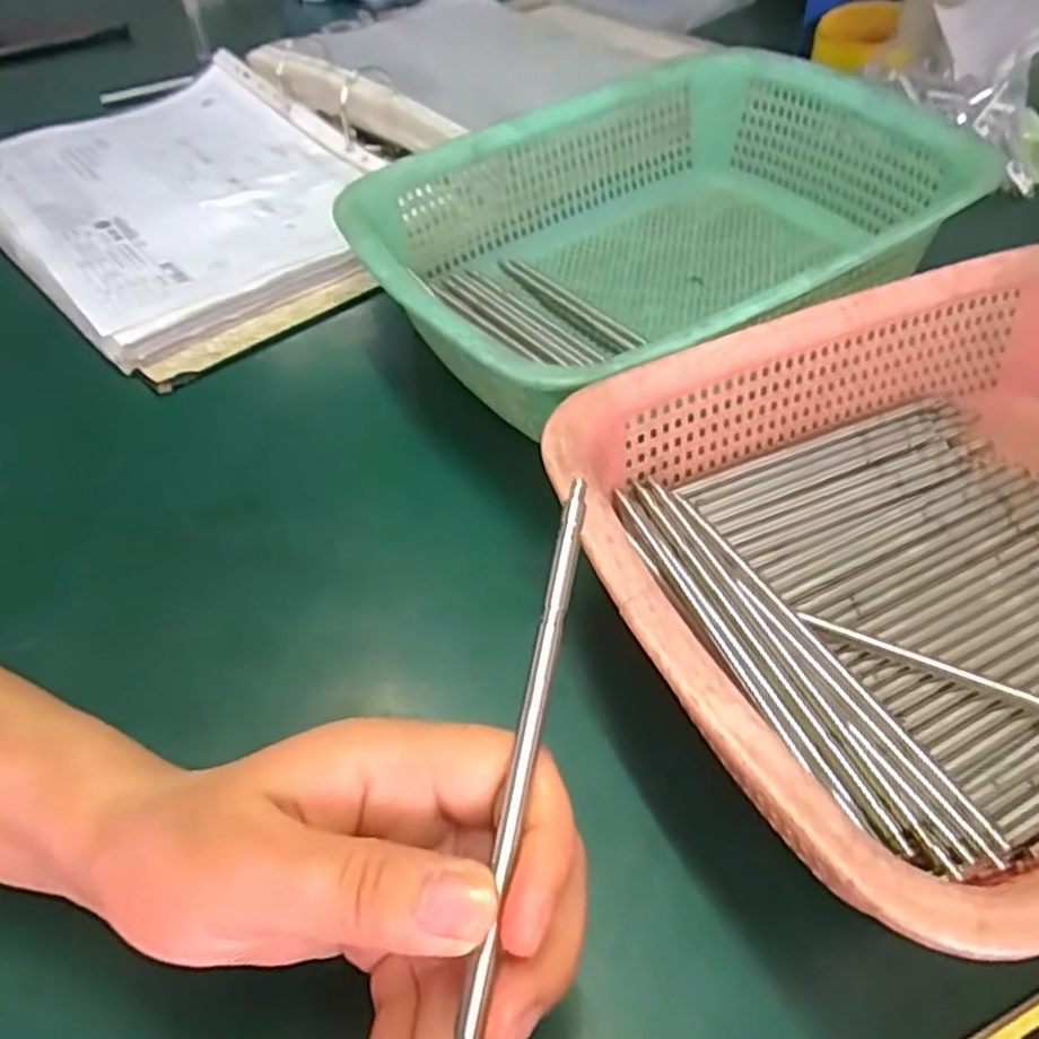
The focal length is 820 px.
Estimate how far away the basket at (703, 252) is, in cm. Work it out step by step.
Edge pixels: (434, 353), (951, 122)
True size ≈ 30.8 cm
Size in pixels = √((951 − 434)² + (353 − 122)²) = 566 px
Depth = focal length × true size / size in pixels = 820 × 30.8 / 566 = 44.6 cm
